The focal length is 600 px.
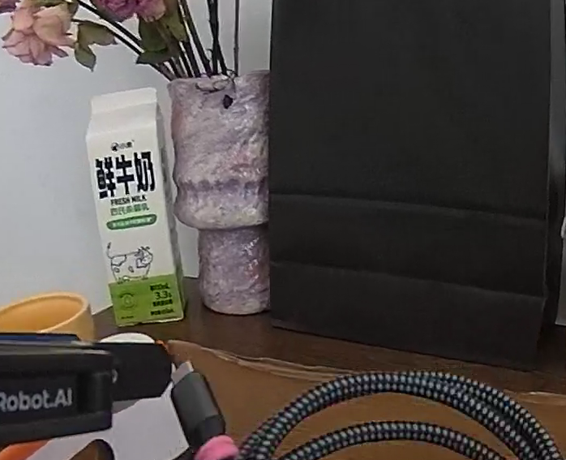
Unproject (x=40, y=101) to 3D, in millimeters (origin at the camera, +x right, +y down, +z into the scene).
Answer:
(-386, -210, 888)

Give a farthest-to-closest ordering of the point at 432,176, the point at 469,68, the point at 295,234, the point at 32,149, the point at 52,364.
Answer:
the point at 32,149
the point at 295,234
the point at 432,176
the point at 469,68
the point at 52,364

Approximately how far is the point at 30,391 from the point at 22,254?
3.233ft

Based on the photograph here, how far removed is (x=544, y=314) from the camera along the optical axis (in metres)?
0.439

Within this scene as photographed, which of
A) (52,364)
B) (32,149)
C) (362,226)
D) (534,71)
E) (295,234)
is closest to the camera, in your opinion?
(52,364)

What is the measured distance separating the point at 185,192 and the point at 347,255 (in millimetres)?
176

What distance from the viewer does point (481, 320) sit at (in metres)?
0.461

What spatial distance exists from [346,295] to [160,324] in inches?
7.88

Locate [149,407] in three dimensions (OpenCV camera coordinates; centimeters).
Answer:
(-8.5, 10.6, 35.6)

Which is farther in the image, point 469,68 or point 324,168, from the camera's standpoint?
point 324,168

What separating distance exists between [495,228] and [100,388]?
375 millimetres

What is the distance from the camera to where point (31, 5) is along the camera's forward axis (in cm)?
52.1

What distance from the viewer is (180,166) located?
58.6 centimetres

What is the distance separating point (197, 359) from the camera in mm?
374

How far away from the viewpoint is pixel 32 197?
949mm

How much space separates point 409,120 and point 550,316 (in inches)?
7.71

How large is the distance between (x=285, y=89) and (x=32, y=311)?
0.939 feet

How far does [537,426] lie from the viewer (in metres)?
0.131

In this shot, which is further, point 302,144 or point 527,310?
point 302,144

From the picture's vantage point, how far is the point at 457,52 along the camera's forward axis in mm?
431

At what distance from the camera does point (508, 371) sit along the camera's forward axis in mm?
447

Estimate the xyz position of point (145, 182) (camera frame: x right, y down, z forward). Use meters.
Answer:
(-0.134, -0.047, 0.576)

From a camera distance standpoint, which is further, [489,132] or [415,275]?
[415,275]
